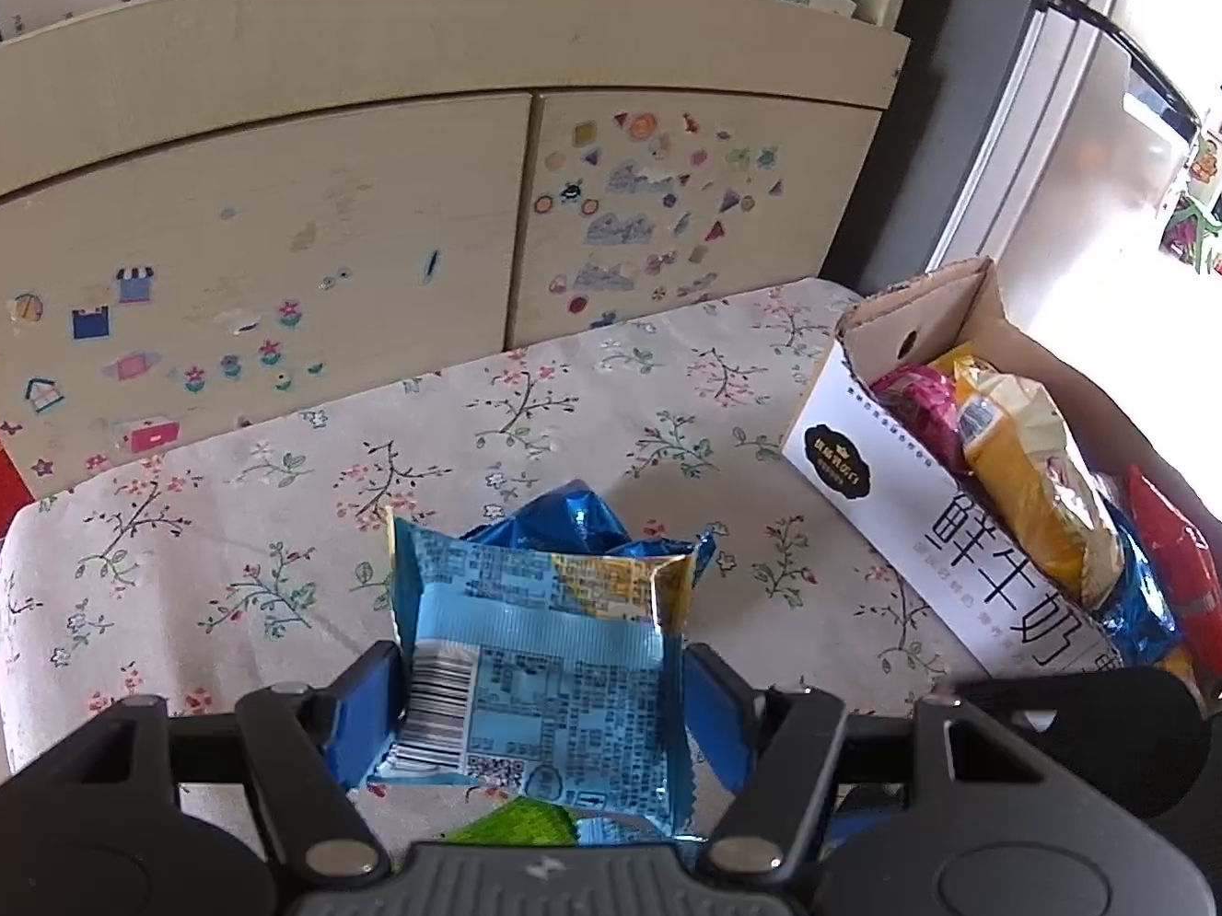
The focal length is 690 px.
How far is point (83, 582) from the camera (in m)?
0.244
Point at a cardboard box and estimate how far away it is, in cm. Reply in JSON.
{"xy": [953, 550], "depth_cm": 25.5}
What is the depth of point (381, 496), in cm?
29.6
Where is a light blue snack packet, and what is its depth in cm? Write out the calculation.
Pixel: (543, 663)
Edges: (526, 794), (555, 553)
Size in the image = sqrt((555 - 526)^2 + (794 - 553)^2) = 243 px
Real size: about 5.2 cm
Distance from the camera = focal length * real size / size in the image = 690 * 5.2 / 243 = 14.8 cm
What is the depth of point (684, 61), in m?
0.276
